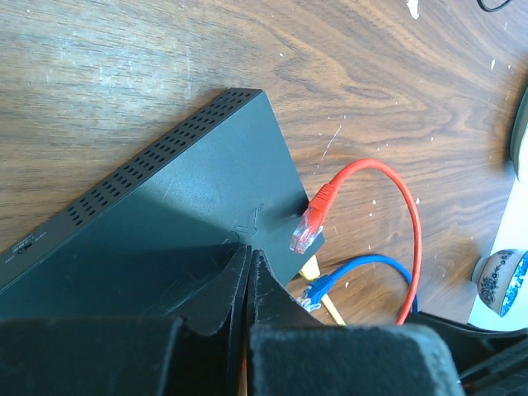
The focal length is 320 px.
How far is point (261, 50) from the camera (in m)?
0.156
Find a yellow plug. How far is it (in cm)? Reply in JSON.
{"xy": [310, 271], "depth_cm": 21.0}
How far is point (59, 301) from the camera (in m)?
0.104
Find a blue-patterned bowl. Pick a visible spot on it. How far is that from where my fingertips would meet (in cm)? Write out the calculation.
Where the fingertips would meet: pixel (251, 253), depth ~ 14.8 cm
Blue-patterned bowl: pixel (499, 272), depth ~ 49.7 cm
Forward = object depth - fingertip depth = 49.7 - 14.8 = 34.9 cm
Right of the fingertips ~ 36.8 cm
Down from the fingertips ~ 8.8 cm
Distance = sqrt(forward**2 + right**2 + down**2) = sqrt(34.9**2 + 36.8**2 + 8.8**2) = 51.5 cm
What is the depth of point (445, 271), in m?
0.443
